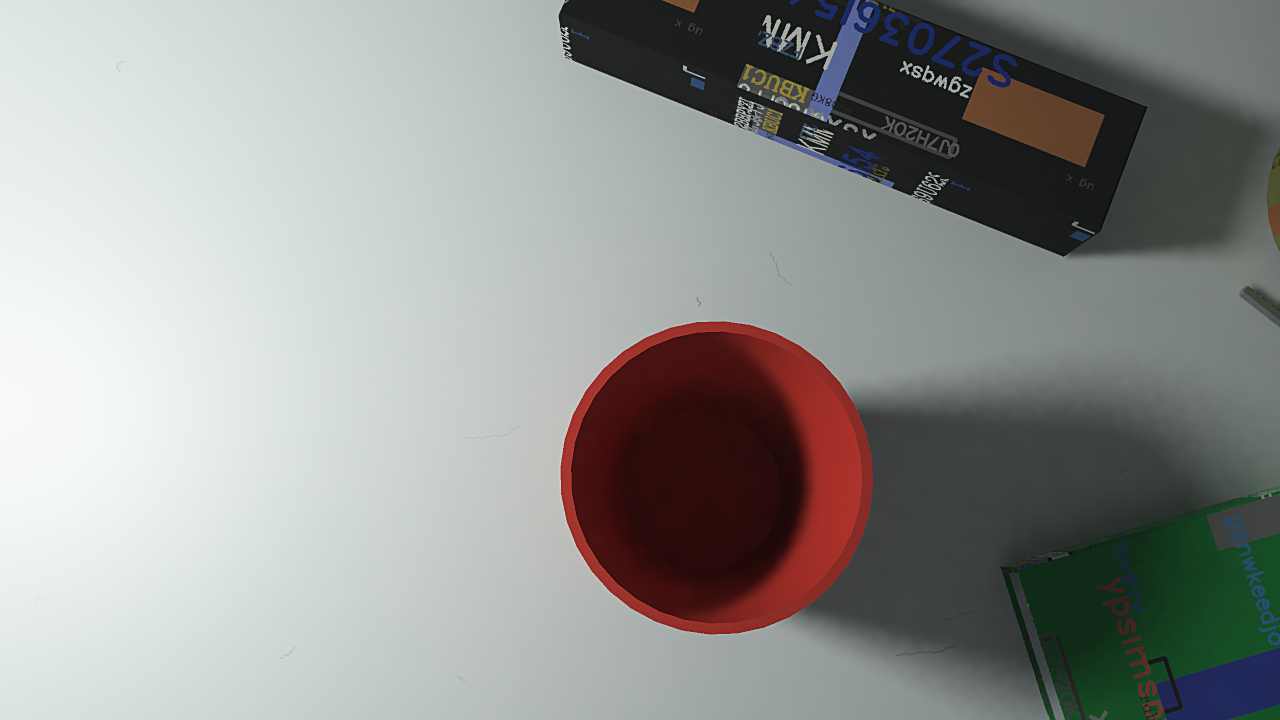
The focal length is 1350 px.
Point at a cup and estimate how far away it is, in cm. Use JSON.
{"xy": [716, 477], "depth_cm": 47.1}
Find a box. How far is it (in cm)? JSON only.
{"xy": [880, 102], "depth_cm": 45.1}
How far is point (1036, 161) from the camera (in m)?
0.45
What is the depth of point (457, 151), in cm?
49.1
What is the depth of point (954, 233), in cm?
48.7
